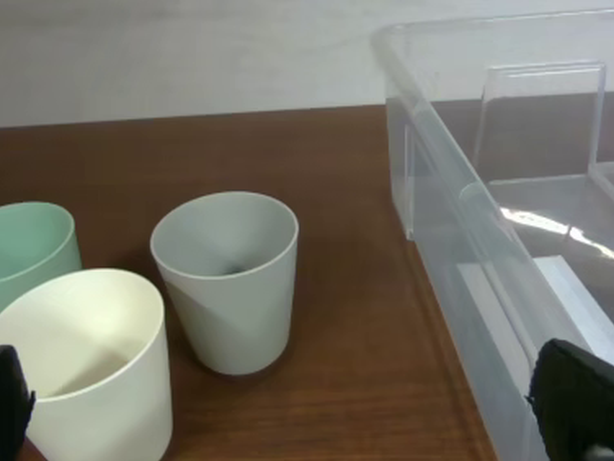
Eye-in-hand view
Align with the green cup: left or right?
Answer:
left
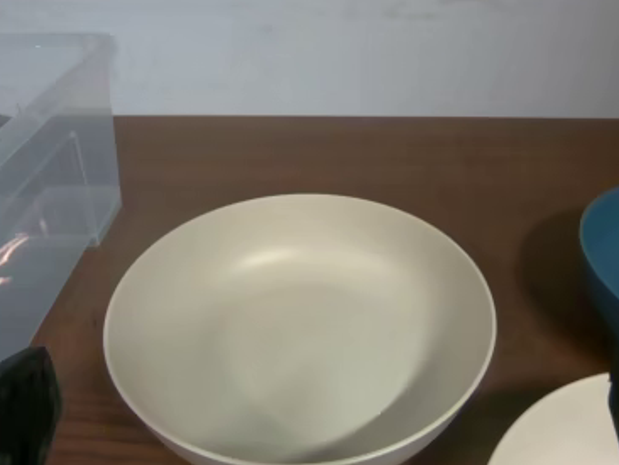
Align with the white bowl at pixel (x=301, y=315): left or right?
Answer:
left
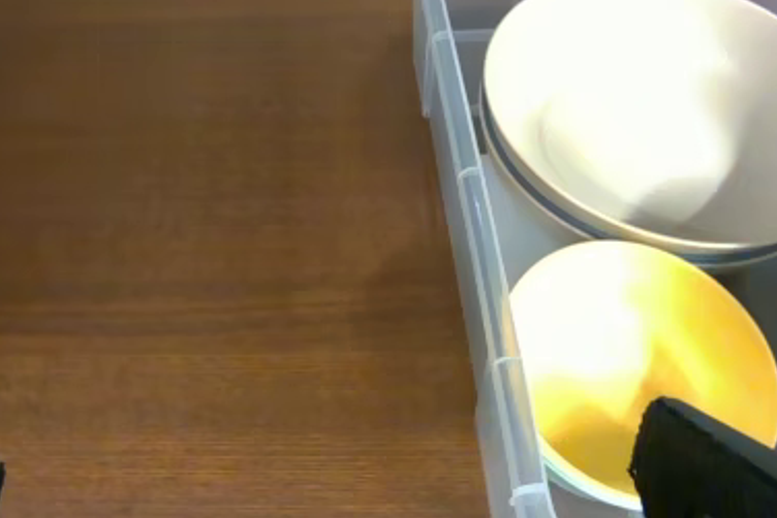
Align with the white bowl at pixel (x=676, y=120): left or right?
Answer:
right
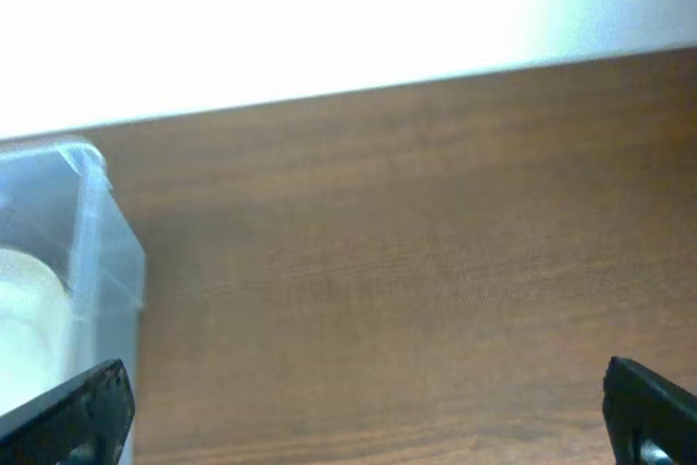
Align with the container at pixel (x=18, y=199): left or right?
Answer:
left
